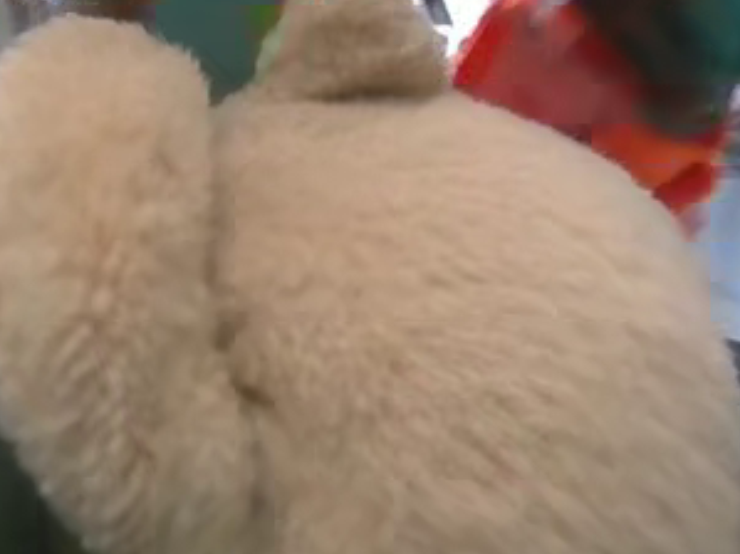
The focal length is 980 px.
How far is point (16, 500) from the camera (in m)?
0.07
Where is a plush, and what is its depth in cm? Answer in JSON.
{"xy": [436, 508], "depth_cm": 6.2}
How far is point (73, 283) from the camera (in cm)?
6.3
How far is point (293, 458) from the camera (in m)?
0.07
